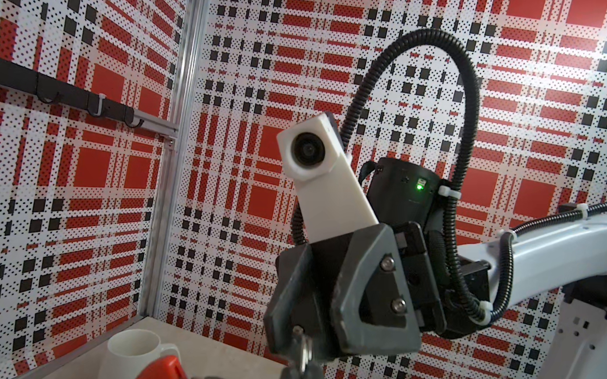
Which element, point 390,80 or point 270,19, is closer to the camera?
point 390,80

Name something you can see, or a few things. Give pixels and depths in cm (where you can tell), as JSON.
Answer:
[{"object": "small silver ring", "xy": [305, 354]}, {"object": "white mug", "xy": [129, 364], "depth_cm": 44.5}]

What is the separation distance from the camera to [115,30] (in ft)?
1.84

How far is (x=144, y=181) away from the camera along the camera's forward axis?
71.3 cm

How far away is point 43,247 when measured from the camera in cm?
51.3

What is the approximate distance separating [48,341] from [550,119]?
1092 millimetres

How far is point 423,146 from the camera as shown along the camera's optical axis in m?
0.68

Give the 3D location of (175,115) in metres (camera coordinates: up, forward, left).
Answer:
(0.170, 0.753, 0.320)

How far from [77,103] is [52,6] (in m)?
0.13

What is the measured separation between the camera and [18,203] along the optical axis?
1.515ft

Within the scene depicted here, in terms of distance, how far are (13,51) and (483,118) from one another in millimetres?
821

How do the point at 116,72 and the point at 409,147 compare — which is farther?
the point at 409,147

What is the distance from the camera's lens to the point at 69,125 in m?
0.51

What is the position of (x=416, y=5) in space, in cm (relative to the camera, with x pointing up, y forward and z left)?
(37.2, 68.1, -24.7)

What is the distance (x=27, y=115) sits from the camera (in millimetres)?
449

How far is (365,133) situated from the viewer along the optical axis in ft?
2.29

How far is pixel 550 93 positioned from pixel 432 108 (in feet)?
0.76

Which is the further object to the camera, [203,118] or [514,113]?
[203,118]
